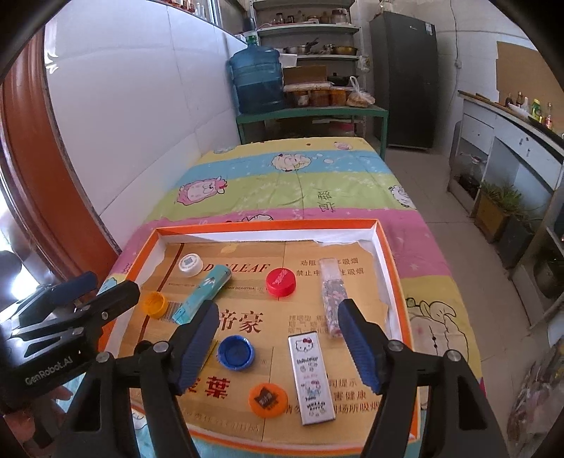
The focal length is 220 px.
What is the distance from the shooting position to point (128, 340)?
0.19m

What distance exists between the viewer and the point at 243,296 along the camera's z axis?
21.8cm

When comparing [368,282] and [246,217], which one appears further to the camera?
[246,217]

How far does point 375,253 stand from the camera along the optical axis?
232mm

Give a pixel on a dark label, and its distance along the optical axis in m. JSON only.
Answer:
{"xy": [268, 401], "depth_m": 0.133}

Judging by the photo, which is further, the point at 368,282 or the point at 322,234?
the point at 322,234

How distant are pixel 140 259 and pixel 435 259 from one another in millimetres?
380

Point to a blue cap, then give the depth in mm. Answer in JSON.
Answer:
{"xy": [235, 352], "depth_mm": 171}

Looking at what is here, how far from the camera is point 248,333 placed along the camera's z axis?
0.19 m

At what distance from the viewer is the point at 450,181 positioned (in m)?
1.16

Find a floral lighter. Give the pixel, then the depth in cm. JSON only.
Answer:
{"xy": [331, 296], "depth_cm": 18.4}

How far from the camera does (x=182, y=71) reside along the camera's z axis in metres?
0.45

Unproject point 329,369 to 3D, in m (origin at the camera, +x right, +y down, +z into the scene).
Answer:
(0.041, 0.103, 0.156)

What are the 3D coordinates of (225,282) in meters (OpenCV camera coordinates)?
(-0.059, 0.039, 0.227)

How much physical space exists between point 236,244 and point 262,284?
75 millimetres

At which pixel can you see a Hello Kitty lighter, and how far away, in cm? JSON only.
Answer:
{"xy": [311, 379], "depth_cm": 14.2}

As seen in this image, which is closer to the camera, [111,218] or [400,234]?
[400,234]

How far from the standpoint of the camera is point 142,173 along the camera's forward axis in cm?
37.0

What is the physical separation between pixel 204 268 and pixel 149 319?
0.307 feet

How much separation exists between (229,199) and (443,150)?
2.36 metres

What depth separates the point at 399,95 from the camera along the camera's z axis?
4.647 ft
